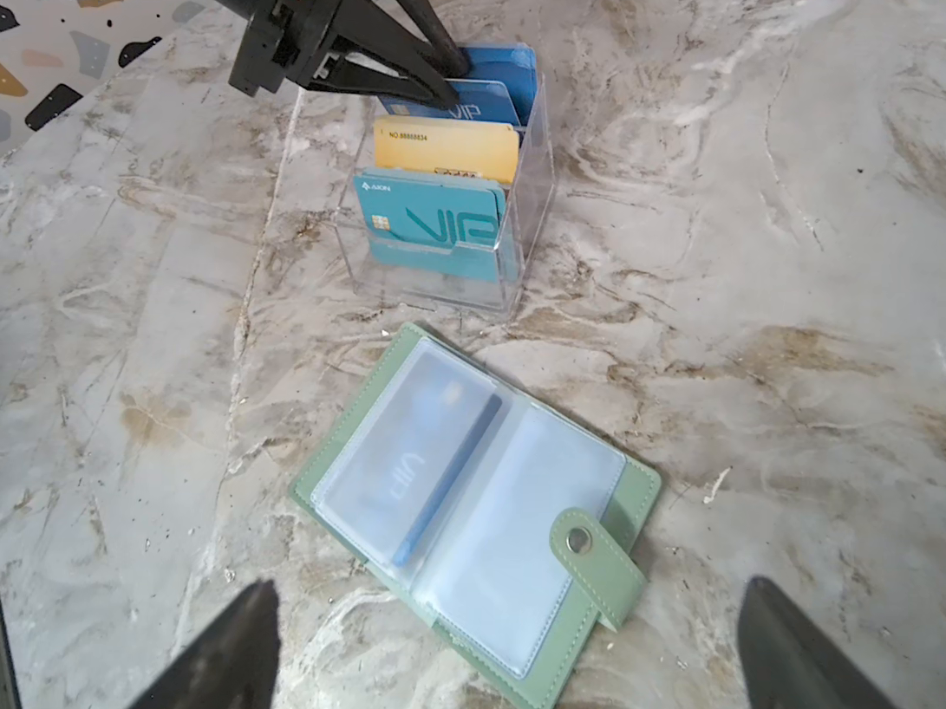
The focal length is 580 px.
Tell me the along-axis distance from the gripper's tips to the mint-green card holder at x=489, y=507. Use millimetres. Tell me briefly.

It's 132 mm.

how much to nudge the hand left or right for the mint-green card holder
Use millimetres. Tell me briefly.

It's 6 mm left.

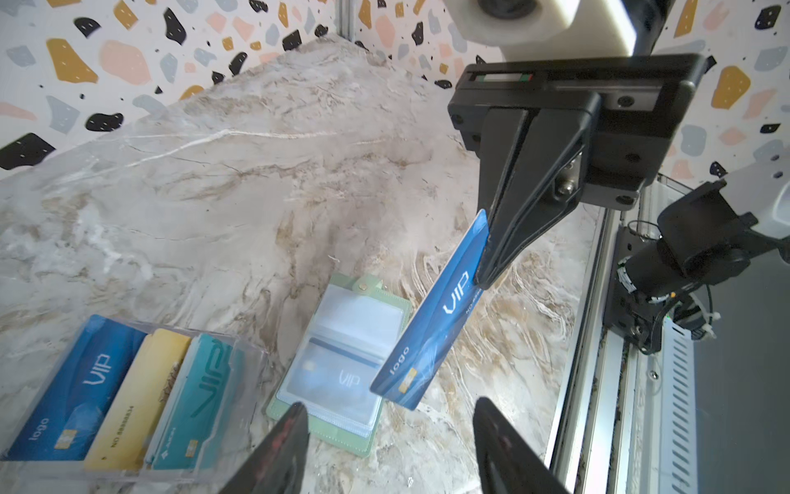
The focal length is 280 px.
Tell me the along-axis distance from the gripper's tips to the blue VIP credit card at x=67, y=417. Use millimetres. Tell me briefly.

It's 69 mm.

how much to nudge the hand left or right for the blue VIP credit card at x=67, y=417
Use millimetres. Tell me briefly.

It's 224 mm left.

